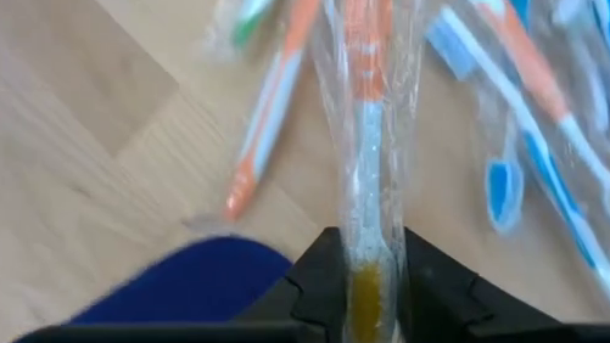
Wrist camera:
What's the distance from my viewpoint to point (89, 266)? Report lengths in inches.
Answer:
~7.6 inches.
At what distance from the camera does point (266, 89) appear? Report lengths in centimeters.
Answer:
~18.5 centimeters.
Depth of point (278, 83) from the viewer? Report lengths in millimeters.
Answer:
~183 millimeters.
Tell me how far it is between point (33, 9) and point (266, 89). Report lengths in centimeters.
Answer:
~13.1 centimeters.
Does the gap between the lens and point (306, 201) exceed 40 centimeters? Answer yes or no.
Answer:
No.
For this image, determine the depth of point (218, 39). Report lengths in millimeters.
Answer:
~193 millimeters.
